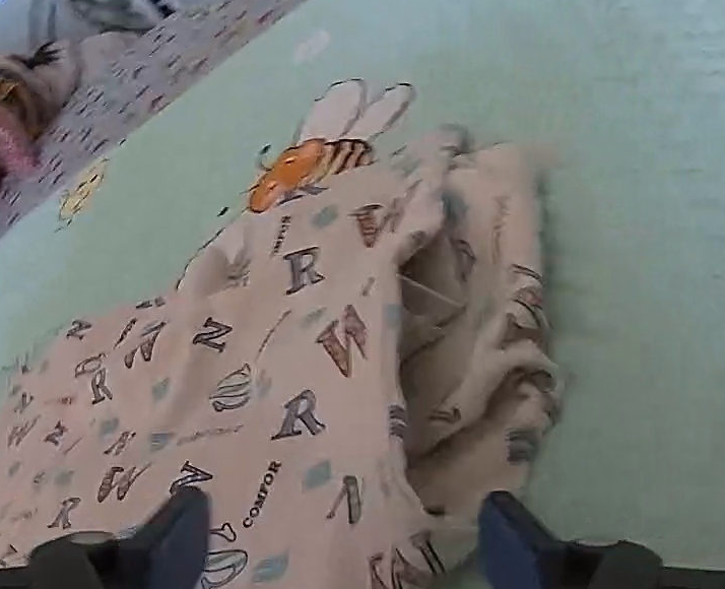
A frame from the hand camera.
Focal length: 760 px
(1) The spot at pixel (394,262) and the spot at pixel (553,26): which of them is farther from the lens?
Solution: the spot at pixel (553,26)
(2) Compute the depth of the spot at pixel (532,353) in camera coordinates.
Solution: 20.9 cm
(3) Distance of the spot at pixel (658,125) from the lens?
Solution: 25.8 cm
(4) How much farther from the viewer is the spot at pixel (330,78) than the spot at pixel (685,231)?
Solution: 29.9 cm
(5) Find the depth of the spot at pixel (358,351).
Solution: 23.5 cm
